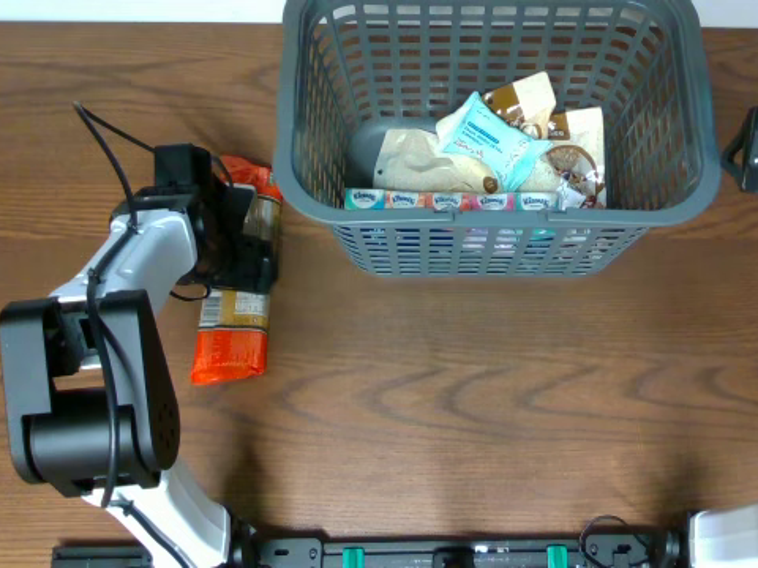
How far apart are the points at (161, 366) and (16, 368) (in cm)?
8.9
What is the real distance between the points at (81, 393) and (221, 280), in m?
0.361
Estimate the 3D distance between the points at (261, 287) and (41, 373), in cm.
39.9
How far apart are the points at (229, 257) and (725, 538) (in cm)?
57.6
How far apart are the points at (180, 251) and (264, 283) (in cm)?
22.8
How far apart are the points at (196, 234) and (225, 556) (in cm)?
30.2
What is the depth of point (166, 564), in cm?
63.2
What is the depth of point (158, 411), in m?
0.490
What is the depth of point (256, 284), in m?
0.860
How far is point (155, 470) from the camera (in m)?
0.485
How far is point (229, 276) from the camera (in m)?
0.842
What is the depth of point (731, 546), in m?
0.608
